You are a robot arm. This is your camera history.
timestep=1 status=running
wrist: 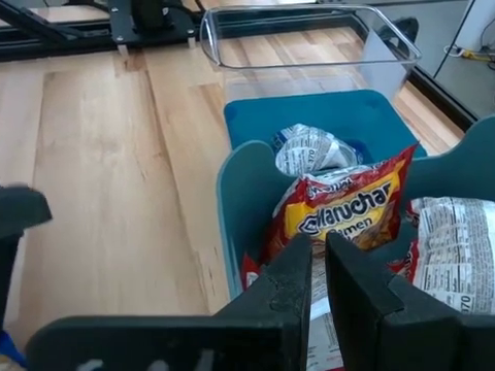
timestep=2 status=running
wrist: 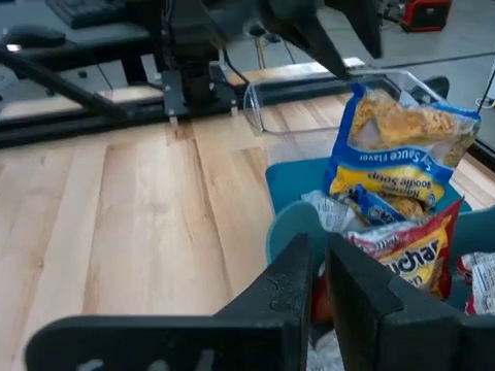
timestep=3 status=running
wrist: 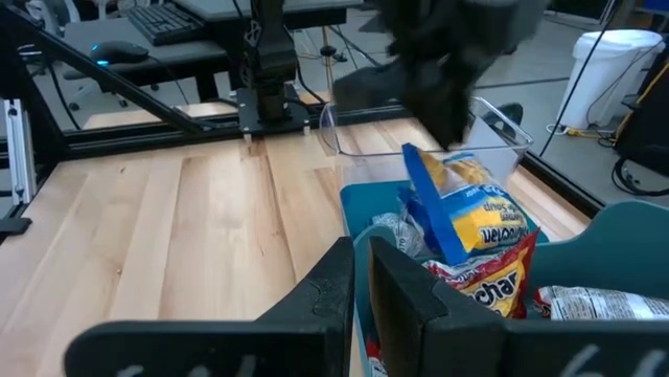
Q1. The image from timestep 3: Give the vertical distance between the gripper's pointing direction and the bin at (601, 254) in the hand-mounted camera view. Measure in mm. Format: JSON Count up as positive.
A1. {"up_mm": -100}

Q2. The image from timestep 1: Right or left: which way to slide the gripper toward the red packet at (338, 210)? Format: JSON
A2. {"answer": "right"}

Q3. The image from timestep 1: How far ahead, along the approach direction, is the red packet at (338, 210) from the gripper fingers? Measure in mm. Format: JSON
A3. {"answer_mm": 129}

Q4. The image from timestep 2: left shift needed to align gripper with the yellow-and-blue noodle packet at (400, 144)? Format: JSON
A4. {"answer": false}

